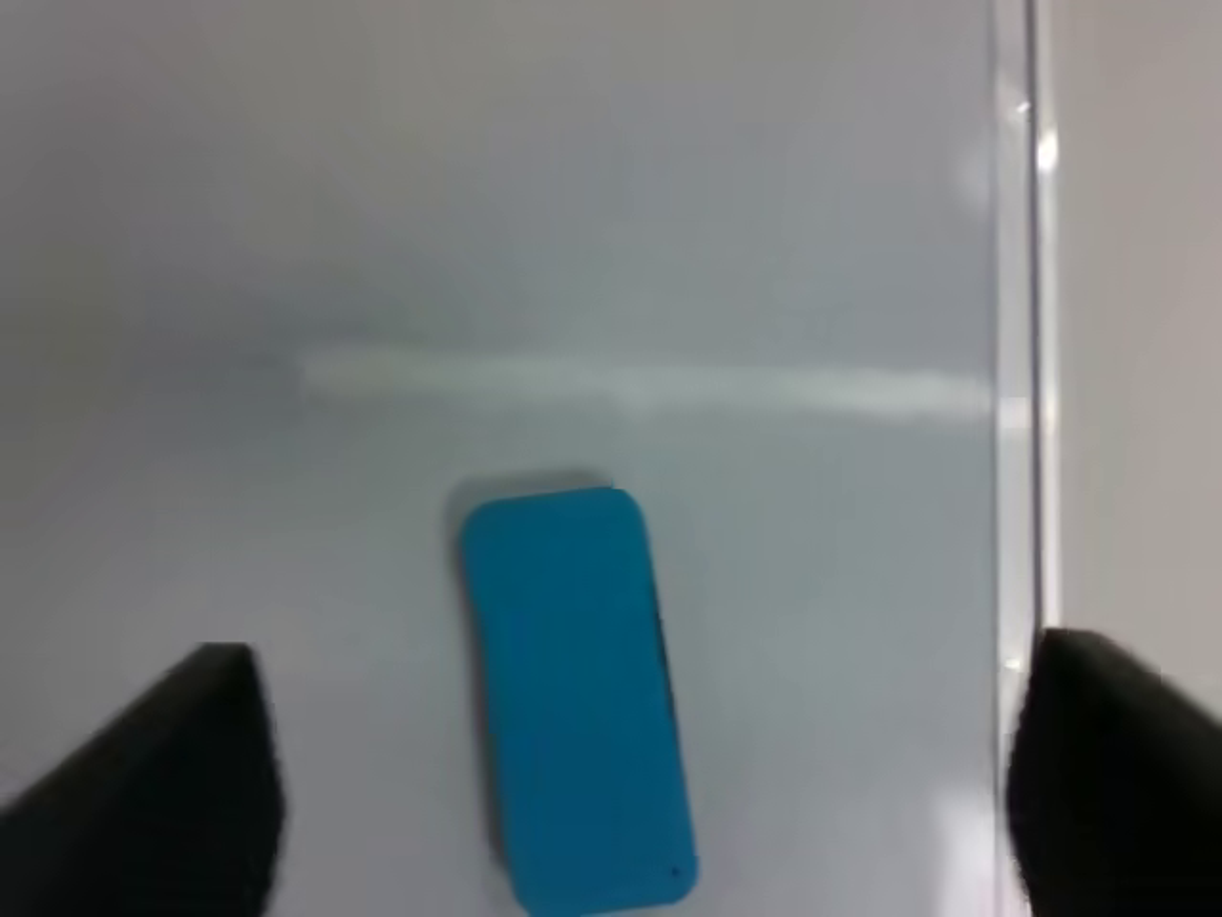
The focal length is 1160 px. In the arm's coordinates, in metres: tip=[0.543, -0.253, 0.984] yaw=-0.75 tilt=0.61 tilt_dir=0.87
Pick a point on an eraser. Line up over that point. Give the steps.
Eraser: pixel (573, 698)
Spot straight below the gripper: (626, 723)
Offset right in the image ≈ -0.014 m
Offset up in the image ≈ 0.006 m
Image right, in the arm's axes = (cos(yaw), sin(yaw)) = (cos(-0.75), sin(-0.75)) = (0.732, -0.682)
Image up, in the arm's axes = (-sin(yaw), cos(yaw)) = (0.682, 0.732)
Move = offset right × image right + offset up × image up = -0.014 × (0.732, -0.682) + 0.006 × (0.682, 0.732) = (-0.006, 0.014) m
New position = tip + move = (0.543, -0.253) + (-0.006, 0.014) = (0.537, -0.239) m
Distance to move = √((-0.006)² + 0.014²) = 0.015 m
Lined up to begin with (within 0.02 m)? 0.015 < 0.02, so yes
